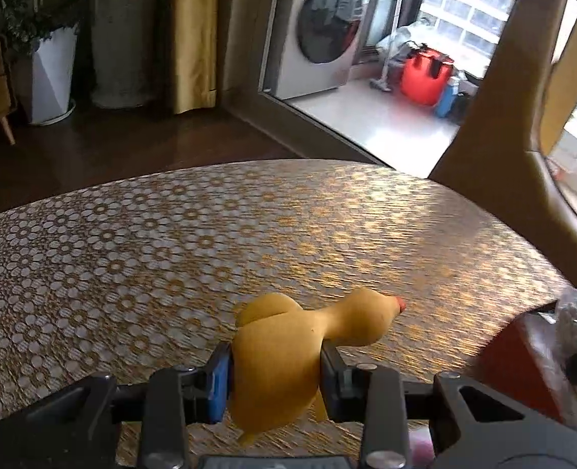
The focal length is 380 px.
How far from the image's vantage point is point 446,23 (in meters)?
2.13

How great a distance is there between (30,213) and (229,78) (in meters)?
1.26

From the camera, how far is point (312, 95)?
1.92 metres

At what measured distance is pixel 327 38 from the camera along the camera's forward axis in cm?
169.0

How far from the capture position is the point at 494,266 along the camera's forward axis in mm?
459

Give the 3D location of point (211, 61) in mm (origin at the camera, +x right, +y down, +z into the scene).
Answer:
(-299, -695, 1385)

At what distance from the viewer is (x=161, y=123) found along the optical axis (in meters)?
1.42

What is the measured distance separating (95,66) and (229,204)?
1.37 meters

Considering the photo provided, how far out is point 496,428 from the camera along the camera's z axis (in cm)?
6.2

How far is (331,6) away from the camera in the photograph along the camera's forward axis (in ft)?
5.06

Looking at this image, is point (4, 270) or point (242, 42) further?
point (242, 42)

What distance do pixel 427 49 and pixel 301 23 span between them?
1057 mm

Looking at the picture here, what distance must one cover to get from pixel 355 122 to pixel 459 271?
1528 millimetres

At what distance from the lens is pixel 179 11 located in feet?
3.75

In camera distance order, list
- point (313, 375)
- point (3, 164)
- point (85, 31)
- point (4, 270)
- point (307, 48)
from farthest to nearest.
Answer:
point (307, 48) > point (85, 31) > point (3, 164) > point (4, 270) > point (313, 375)

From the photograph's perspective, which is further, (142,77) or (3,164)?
(142,77)

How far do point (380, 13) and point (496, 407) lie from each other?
2452 millimetres

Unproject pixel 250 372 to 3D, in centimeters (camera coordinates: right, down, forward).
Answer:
(-1.2, 4.4, 11.6)

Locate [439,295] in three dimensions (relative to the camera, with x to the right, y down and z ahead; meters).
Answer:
(0.172, 0.068, 0.404)

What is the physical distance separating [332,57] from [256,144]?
30.87 inches

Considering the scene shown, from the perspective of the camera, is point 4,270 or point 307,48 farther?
point 307,48

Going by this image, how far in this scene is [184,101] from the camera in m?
1.42

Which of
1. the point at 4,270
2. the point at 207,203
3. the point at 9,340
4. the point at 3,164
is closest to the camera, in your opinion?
the point at 9,340
